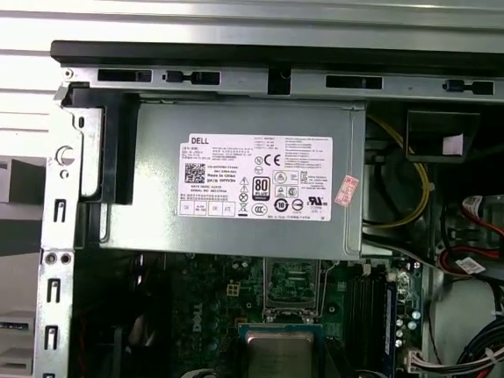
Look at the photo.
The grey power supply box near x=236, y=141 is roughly 7.8 centimeters across.
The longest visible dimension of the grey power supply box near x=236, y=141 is 11.5 centimeters.
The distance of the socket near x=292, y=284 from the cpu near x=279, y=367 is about 16.5 centimeters.
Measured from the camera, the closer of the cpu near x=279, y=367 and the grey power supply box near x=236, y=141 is the cpu.
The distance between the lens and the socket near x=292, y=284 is 31.5 centimeters.
